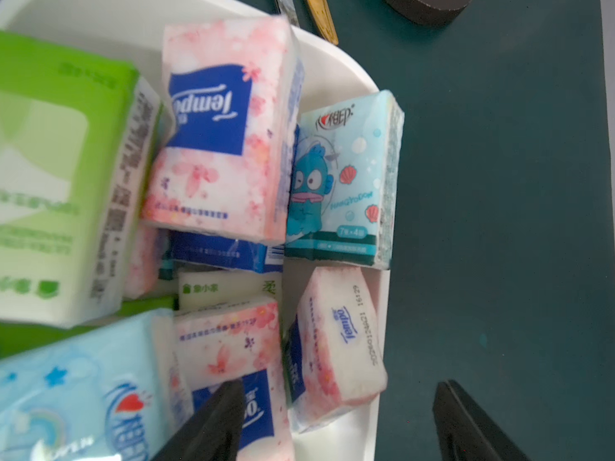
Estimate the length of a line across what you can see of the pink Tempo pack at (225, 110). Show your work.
True size ~ 7.5 cm
Edges: (212, 234), (236, 19)
Size in the image = sqrt((236 - 212)**2 + (234 - 19)**2) = 216 px
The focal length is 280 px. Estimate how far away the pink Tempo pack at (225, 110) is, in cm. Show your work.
Distance = focal length * true size / size in the image = 280 * 7.5 / 216 = 9.7 cm
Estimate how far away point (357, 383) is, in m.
0.12
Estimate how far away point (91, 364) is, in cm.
8.2
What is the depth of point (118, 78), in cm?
8.9
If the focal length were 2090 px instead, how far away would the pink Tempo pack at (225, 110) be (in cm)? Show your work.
Distance = focal length * true size / size in the image = 2090 * 7.5 / 216 = 72.6 cm
